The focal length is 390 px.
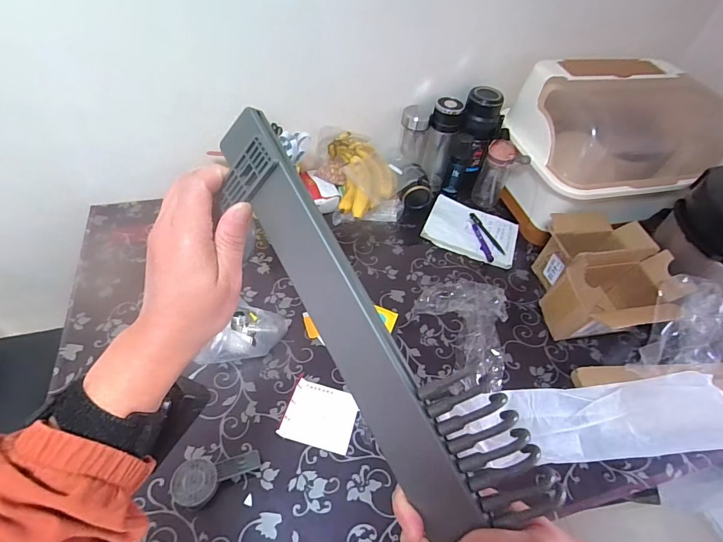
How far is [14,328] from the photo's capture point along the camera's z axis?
105.5 cm

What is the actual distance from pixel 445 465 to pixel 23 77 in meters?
1.183

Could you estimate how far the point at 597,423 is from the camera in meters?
0.631

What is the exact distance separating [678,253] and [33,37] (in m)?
1.386

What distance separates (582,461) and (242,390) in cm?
56.1

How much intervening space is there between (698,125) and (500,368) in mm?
664

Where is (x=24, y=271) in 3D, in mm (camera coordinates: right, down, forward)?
(-896, 0, 1041)

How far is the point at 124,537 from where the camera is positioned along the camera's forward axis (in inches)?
9.78

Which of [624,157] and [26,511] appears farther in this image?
[624,157]

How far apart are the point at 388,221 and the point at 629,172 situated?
510 millimetres

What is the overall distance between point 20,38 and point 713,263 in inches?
56.16

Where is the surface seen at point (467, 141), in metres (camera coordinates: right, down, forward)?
(0.240, -0.294, 0.884)

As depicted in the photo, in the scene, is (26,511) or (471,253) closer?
(26,511)

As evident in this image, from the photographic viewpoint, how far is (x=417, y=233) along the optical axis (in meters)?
0.909

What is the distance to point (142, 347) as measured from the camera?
0.826 feet

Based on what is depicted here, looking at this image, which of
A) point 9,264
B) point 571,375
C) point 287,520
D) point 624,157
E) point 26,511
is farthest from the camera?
point 9,264

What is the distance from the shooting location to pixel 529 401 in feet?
2.107

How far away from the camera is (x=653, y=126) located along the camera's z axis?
0.820 metres

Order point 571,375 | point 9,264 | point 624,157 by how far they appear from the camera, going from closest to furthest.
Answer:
point 571,375, point 624,157, point 9,264

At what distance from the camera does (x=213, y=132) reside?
3.540 ft

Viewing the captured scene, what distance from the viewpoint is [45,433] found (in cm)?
22.1

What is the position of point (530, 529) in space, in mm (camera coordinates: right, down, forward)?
(84, 128, 194)
